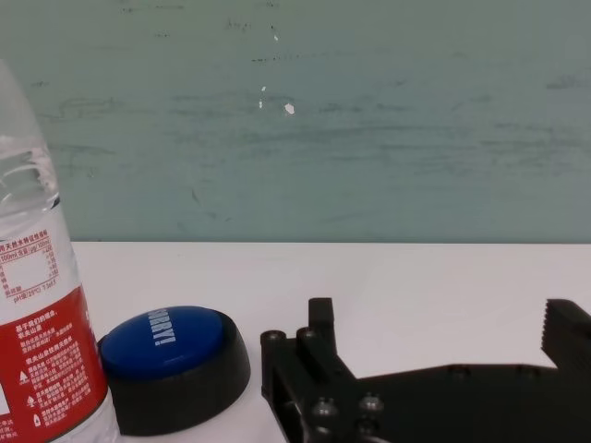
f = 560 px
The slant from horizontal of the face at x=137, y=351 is 15 degrees.
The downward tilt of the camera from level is 19 degrees.
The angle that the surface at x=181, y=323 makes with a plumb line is 77 degrees.
